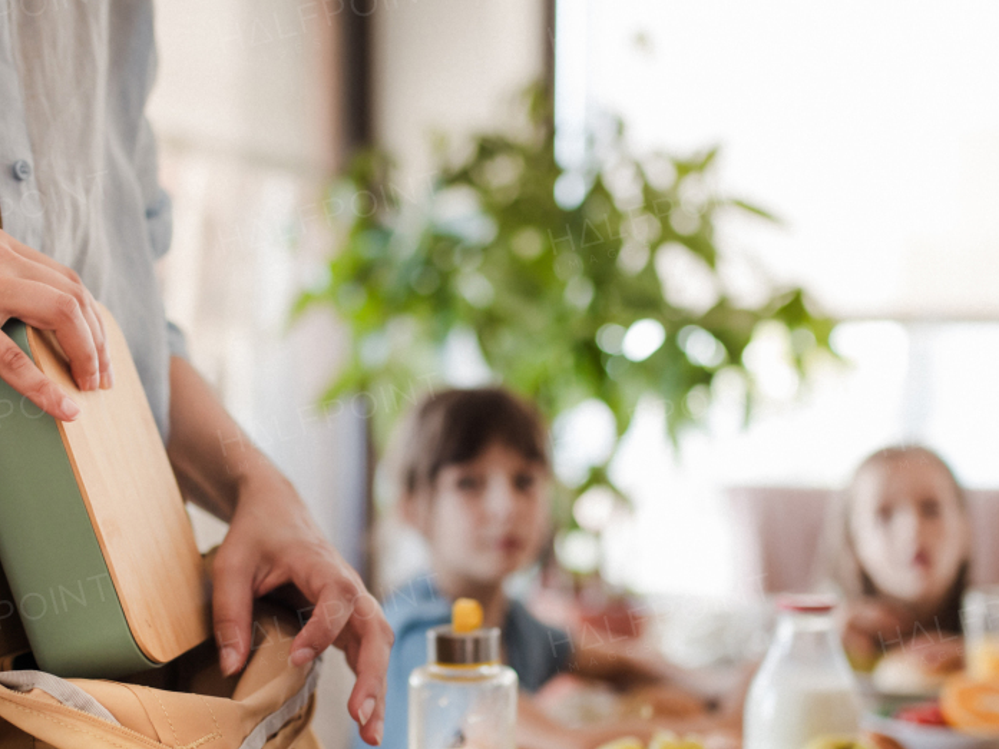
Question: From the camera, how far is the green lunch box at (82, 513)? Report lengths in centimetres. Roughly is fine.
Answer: 73 centimetres

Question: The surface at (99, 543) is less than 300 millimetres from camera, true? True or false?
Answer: false

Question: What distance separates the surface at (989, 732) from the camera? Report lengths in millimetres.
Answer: 1399 millimetres

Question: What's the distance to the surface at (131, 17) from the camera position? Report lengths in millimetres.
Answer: 1034 millimetres

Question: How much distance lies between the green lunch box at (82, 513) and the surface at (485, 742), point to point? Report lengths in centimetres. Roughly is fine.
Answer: 32 centimetres

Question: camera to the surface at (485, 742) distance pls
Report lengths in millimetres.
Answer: 934 millimetres

